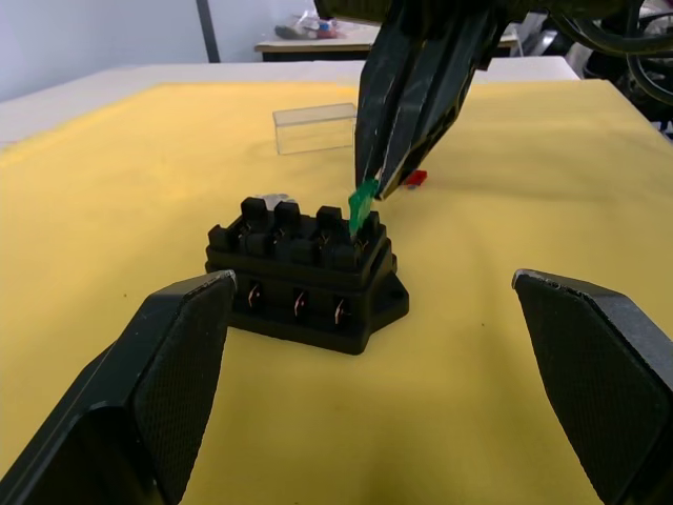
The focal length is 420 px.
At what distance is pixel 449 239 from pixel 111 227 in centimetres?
18.1

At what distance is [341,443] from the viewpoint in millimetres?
114

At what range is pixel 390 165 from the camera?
0.129 meters

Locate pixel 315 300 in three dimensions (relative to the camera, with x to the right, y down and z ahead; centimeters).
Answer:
(-0.7, 1.7, 14.1)

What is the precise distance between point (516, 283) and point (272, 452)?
78mm

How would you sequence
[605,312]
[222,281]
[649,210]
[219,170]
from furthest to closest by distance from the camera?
[219,170] > [649,210] > [222,281] > [605,312]

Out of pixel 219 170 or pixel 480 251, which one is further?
pixel 219 170

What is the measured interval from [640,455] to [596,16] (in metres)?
0.140

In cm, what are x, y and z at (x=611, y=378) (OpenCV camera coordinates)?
(4.5, 2.1, 6.6)

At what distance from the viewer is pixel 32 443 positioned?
0.055 metres

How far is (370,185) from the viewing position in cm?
13.5

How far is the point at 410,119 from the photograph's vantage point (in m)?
0.127

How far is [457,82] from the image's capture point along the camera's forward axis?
0.421ft

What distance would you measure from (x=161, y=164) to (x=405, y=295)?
230mm

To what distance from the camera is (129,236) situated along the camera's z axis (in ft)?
0.717

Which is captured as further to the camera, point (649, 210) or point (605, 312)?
point (649, 210)

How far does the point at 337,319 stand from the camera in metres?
0.138

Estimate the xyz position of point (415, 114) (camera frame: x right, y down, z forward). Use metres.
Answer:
(0.024, -0.042, 0.126)

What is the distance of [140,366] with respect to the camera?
61 mm

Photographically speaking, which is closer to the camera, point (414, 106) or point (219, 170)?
point (414, 106)

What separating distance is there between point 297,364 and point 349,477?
4.5cm

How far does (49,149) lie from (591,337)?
0.417 metres

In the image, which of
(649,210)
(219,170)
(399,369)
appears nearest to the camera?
(399,369)
